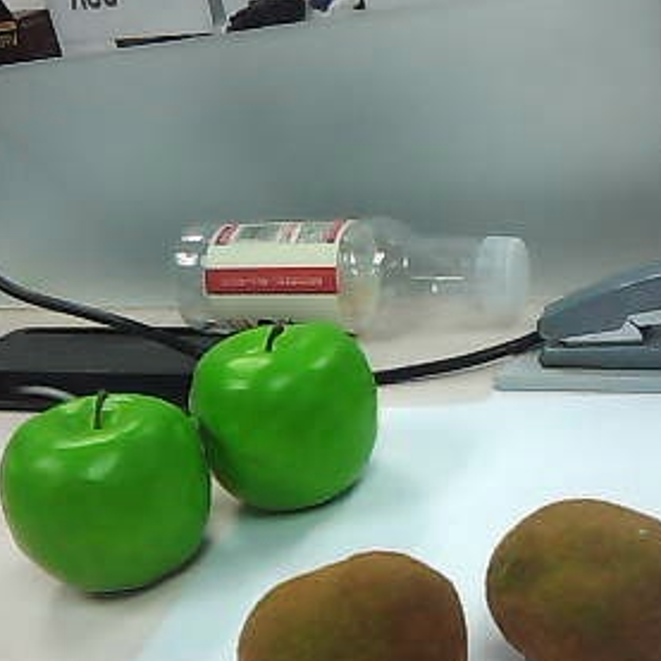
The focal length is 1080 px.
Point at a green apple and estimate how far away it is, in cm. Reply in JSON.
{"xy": [103, 473], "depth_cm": 40.1}
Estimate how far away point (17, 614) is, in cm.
43.6
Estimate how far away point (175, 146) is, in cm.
66.9
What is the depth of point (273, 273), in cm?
60.4
